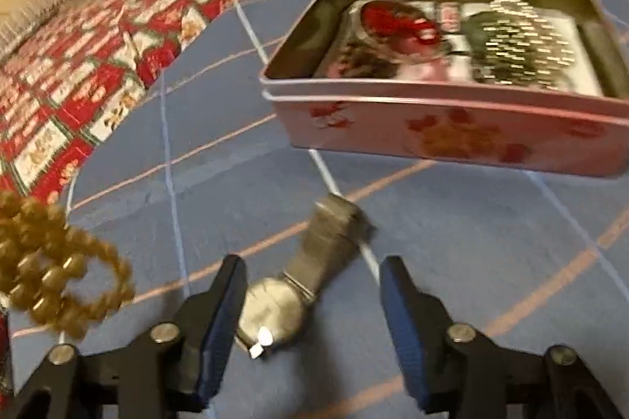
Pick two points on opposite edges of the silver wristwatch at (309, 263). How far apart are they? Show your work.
Actual size ≈ 7.8 cm
Edge pixels: (244, 347), (355, 204)
Size in pixels = √((355 - 244)² + (347 - 204)²) = 181 px
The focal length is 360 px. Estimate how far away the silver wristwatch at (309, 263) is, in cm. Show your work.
Distance = focal length · actual size / size in pixels = 360 · 7.8 / 181 = 15.5 cm
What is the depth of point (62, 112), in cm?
35.6
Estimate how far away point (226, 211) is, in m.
0.195
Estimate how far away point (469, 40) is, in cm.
20.8
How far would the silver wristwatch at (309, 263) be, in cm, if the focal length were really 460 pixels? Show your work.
Distance = focal length · actual size / size in pixels = 460 · 7.8 / 181 = 19.8 cm
